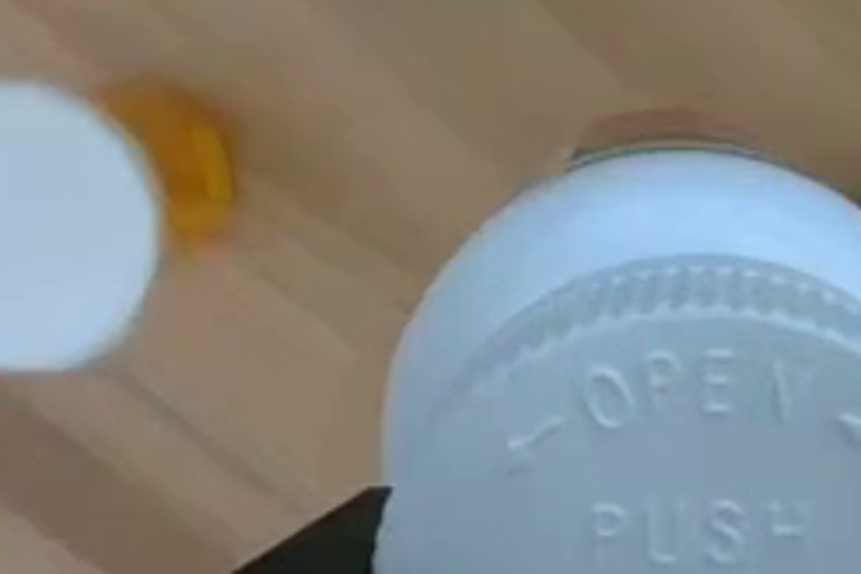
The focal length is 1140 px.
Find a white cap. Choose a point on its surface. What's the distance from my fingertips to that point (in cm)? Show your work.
Where the fingertips would meet: pixel (696, 531), depth ~ 10.9 cm
White cap: pixel (12, 201), depth ~ 17.3 cm
Forward = object depth - fingertip depth = 17.3 - 10.9 = 6.4 cm
Right of the fingertips ~ -9.8 cm
Down from the fingertips ~ -3.9 cm
Straight-line distance = sqrt(forward**2 + right**2 + down**2) = sqrt(6.4**2 + (-9.8)**2 + (-3.9)**2) = 12.3 cm
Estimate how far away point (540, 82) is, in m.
0.24
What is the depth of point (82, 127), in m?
0.17
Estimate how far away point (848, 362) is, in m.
0.08
